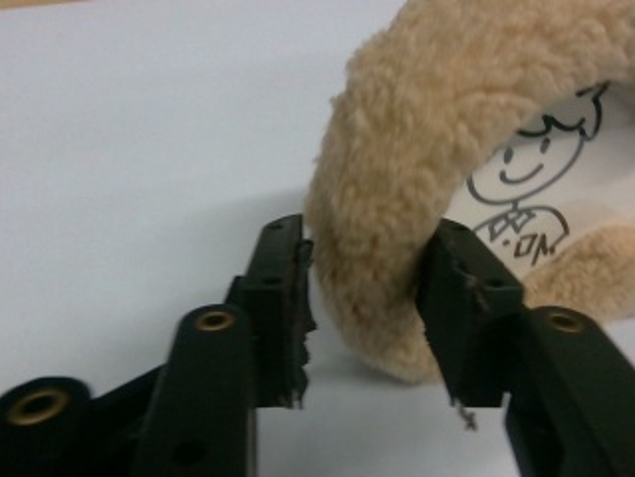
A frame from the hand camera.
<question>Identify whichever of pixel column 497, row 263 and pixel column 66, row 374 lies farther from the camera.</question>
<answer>pixel column 66, row 374</answer>
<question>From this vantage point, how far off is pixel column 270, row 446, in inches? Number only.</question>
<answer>5.5</answer>
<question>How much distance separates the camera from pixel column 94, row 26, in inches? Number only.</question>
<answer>10.7</answer>
